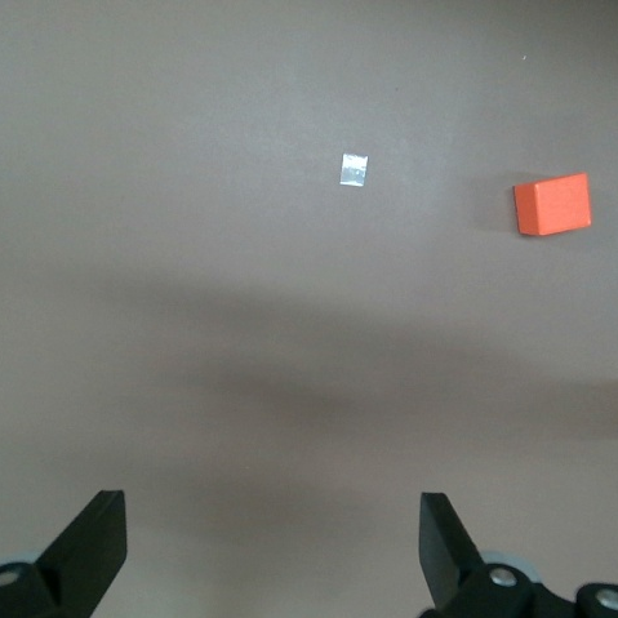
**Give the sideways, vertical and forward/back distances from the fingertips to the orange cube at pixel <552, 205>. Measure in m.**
0.240 meters to the right, 0.138 meters up and 0.314 meters forward.

